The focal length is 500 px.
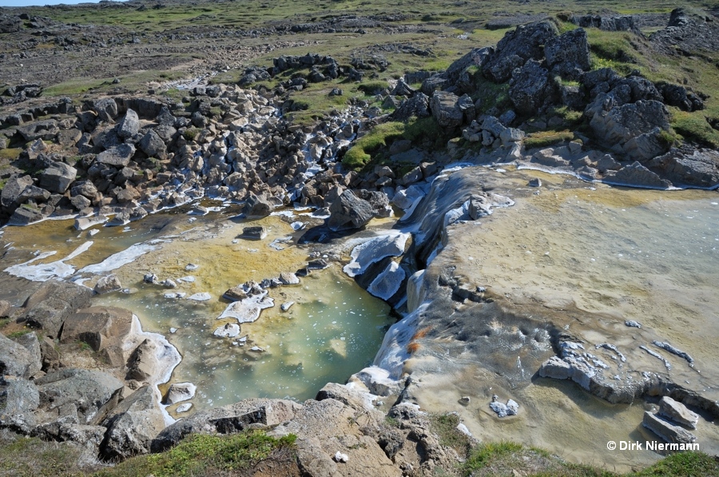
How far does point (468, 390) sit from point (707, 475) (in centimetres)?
400

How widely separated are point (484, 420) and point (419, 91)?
2470 cm

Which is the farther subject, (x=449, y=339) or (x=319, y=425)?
(x=449, y=339)

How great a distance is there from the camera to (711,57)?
2828 centimetres

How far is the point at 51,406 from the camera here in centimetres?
1118

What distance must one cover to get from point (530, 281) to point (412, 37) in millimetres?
52015

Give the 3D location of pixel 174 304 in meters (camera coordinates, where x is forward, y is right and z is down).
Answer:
(16.73, -6.22, 2.23)

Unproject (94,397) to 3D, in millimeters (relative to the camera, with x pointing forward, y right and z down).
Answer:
(11758, -6260, 3758)

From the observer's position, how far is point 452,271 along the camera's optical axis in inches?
542

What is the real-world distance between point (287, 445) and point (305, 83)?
112 feet

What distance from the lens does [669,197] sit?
17.9 meters

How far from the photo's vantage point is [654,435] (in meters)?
8.86

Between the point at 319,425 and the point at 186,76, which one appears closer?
the point at 319,425

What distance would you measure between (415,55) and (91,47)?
136 ft

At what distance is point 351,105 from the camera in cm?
3338

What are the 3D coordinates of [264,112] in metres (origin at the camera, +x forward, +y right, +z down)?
(34.00, -6.53, -8.63)

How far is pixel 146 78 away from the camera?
135ft

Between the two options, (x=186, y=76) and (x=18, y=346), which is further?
(x=186, y=76)

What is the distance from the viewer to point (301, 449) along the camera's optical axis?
7.59 m

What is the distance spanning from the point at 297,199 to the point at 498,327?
14708 millimetres

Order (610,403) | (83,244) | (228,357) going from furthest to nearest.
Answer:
(83,244), (228,357), (610,403)

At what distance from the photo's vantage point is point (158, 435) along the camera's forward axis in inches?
370

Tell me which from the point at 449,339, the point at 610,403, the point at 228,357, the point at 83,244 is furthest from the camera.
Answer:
the point at 83,244
